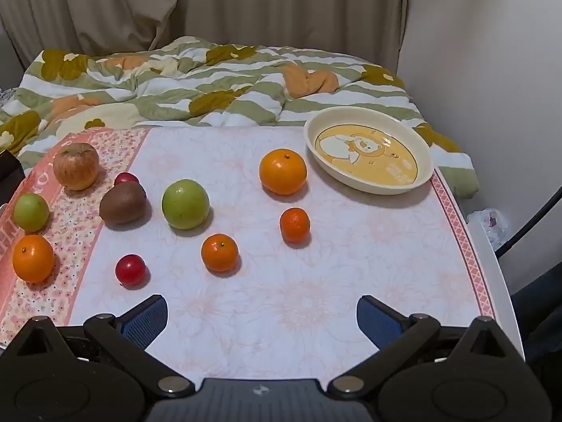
From the viewpoint of someone looking out from the camera, is the kiwi on their left or right?
[a] left
[b] right
Answer: [a] left
If the kiwi gets towed away from the middle of the image, which side goes first, left or right?
[a] right
[b] left
Answer: [b] left
Suppose the small red tomato seen at (x=130, y=270) is dragged straight away from the medium orange seen at (x=283, y=168). Which way does it move in the camera's view, left or right?
[a] left
[b] right
Answer: [a] left
If the small red tomato seen at (x=130, y=270) were knocked straight sideways toward the farther of the photo's left and right edges, which edge would it head for, left or right?
[a] right
[b] left
Answer: [a] right
After mirroring the image left-to-right, which would appear higher, the small red tomato seen at (x=130, y=270) or the medium orange seen at (x=283, y=168)?
[a] the small red tomato
[b] the medium orange
Answer: [b] the medium orange
